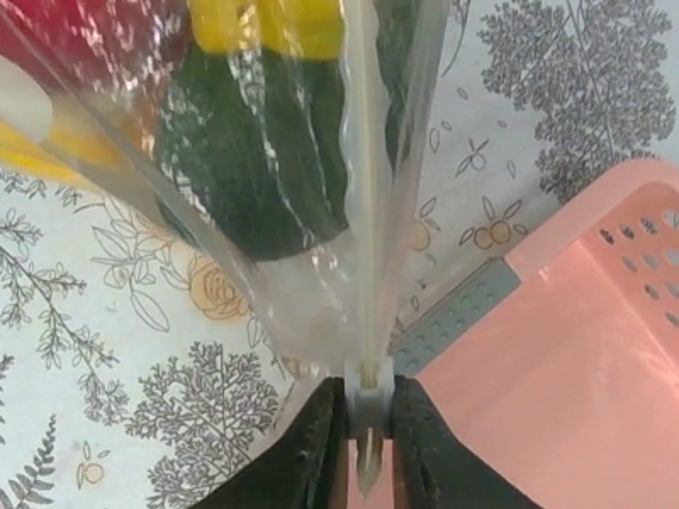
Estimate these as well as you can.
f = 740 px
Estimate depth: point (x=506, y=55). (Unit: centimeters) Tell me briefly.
The depth of point (x=506, y=55) is 31.8 centimeters.
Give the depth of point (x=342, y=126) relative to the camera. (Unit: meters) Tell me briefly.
Point (x=342, y=126) has a depth from the camera of 0.136 meters.
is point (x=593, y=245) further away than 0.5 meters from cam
no
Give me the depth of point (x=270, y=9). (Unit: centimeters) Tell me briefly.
The range from the camera to point (x=270, y=9) is 13.3 centimeters.
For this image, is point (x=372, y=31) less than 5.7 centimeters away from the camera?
no
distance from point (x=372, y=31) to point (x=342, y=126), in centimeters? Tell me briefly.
From point (x=372, y=31) to point (x=342, y=126) it is 1.7 centimeters.
